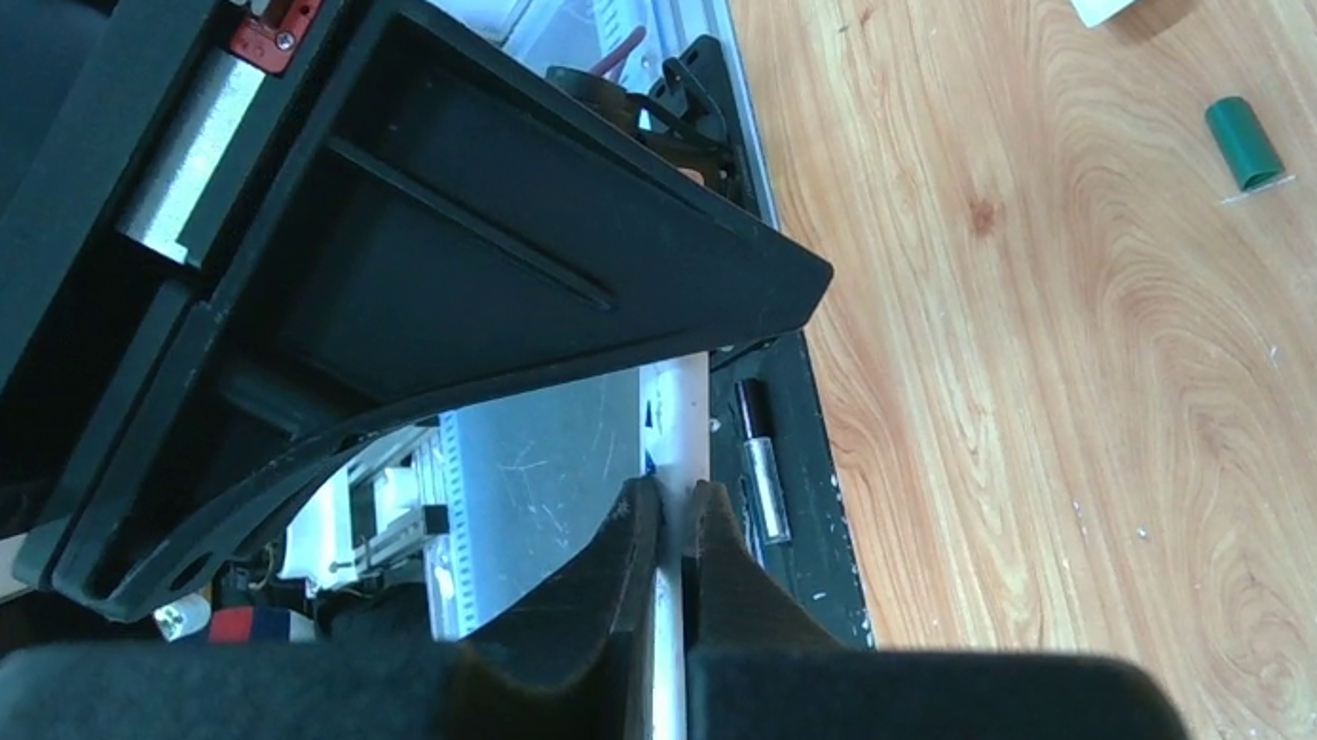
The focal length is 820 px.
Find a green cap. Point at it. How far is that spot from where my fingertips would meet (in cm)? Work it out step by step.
Where the fingertips would meet: pixel (681, 495), depth: about 14.9 cm
Green cap: pixel (1255, 164), depth: about 26.3 cm
Ahead = object depth - fingertip depth = 26.3 - 14.9 = 11.4 cm
Right of the fingertips: about 18.2 cm
Down from the fingertips: about -9.2 cm
Distance = sqrt(ahead^2 + right^2 + down^2) = sqrt(11.4^2 + 18.2^2 + (-9.2)^2) = 23.4 cm
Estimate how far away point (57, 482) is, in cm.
11.4
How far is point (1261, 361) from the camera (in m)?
0.267
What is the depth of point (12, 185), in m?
0.110
